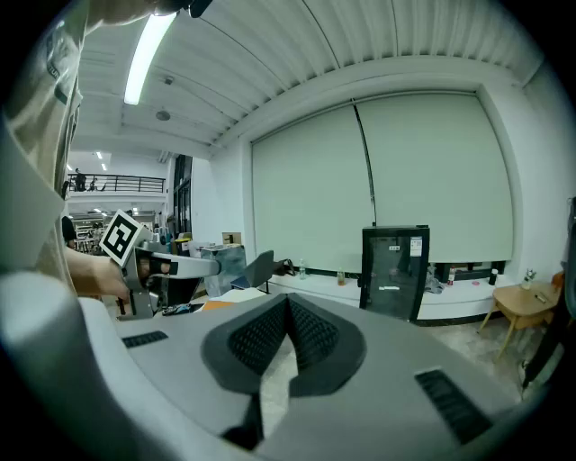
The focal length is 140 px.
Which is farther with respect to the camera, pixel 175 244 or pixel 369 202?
pixel 175 244

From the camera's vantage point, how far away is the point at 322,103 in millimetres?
1331

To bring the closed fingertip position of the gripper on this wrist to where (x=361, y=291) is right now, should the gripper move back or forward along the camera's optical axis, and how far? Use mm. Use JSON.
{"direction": "forward", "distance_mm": 637}

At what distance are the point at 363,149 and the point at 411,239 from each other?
1154 mm

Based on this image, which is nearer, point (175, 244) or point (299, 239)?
point (299, 239)

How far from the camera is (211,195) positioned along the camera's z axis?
2.54 meters

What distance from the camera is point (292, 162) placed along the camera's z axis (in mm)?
1735

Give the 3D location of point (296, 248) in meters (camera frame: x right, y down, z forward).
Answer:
(0.100, 0.280, 1.783)

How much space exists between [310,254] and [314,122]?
1.73m

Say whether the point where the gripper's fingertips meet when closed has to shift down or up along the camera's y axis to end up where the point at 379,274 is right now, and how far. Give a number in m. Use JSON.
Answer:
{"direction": "down", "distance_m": 0.221}

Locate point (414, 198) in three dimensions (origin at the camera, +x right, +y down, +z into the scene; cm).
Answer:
(124.7, -28.2, 105.4)

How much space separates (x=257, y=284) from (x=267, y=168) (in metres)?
1.62

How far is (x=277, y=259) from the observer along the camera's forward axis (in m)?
1.96

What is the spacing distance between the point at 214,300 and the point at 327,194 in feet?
5.51

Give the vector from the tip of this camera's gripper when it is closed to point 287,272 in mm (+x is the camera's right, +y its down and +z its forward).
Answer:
(-13, 575, 1716)

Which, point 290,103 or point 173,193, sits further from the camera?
point 173,193

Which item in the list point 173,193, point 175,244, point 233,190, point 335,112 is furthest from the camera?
point 173,193

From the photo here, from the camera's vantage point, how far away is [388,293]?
65.3 cm

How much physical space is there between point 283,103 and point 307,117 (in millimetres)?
383

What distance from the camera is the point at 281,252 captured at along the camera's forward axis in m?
1.92

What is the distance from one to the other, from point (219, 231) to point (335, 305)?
8.920ft

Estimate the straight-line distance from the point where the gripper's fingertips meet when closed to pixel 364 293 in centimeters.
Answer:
86.2

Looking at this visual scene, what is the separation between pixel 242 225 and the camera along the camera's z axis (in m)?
2.04

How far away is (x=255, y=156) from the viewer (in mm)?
2102

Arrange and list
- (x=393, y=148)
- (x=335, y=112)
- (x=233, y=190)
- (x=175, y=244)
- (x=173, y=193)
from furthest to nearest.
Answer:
1. (x=173, y=193)
2. (x=175, y=244)
3. (x=233, y=190)
4. (x=335, y=112)
5. (x=393, y=148)

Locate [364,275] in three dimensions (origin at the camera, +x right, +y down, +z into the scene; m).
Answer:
(0.455, 0.289, 0.729)

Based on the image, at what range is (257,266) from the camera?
134.4 centimetres
